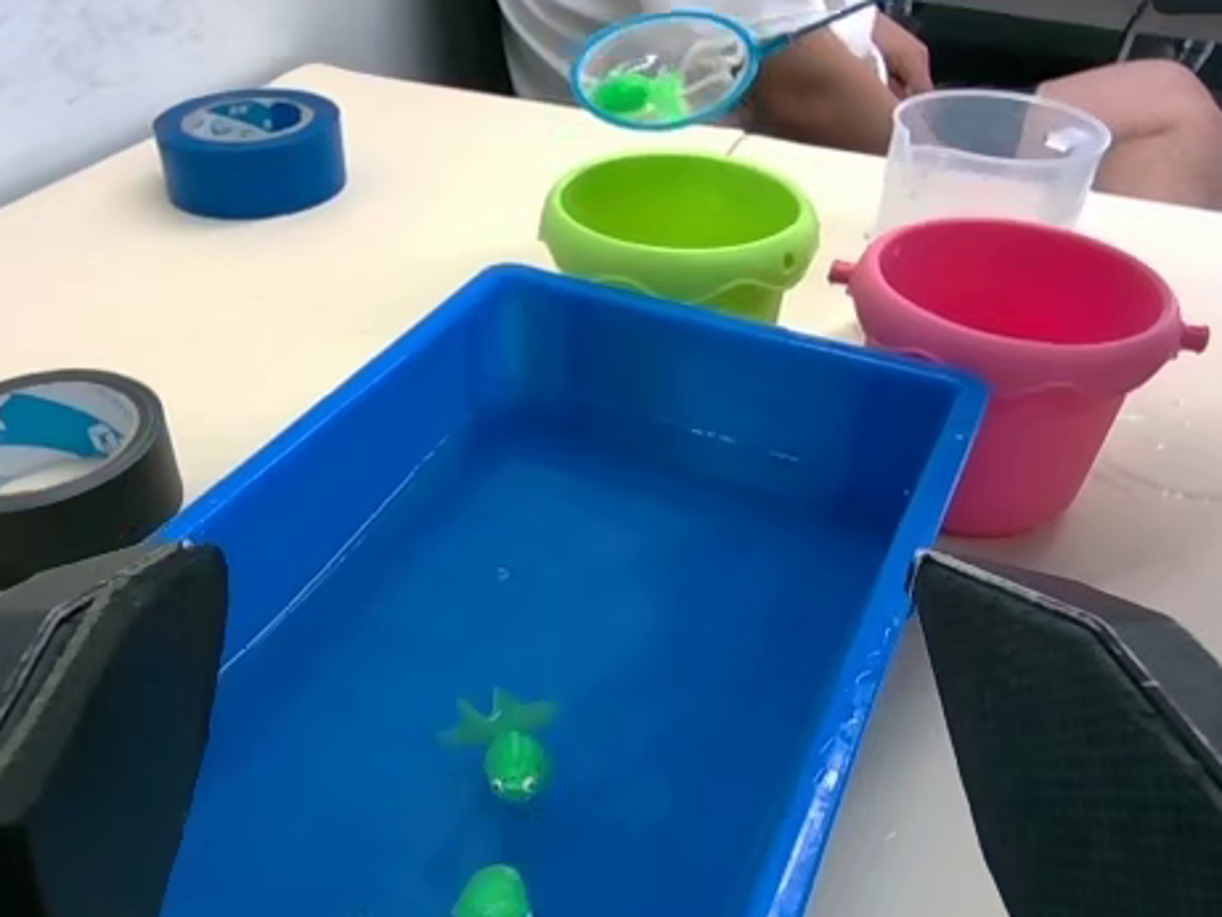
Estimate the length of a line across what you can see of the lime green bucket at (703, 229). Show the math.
Actual span ≈ 11.3 cm
Opposite edges: (551, 191), (813, 258)
Apparent span = √((813 − 551)² + (258 − 191)²) = 270 px
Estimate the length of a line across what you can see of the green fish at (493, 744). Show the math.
Actual span ≈ 2.9 cm
Opposite edges: (445, 741), (543, 749)
Apparent span = √((543 − 445)² + (749 − 741)²) = 98 px
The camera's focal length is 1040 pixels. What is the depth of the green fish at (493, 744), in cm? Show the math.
Depth = focal length × actual span ÷ apparent span = 1040 × 2.9 ÷ 98 = 30.8 cm
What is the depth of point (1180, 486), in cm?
43.7
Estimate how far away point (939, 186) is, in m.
0.47
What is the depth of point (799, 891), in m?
0.20
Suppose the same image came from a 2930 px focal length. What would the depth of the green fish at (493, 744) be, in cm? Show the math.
Depth = focal length × actual span ÷ apparent span = 2930 × 2.9 ÷ 98 = 86.7 cm
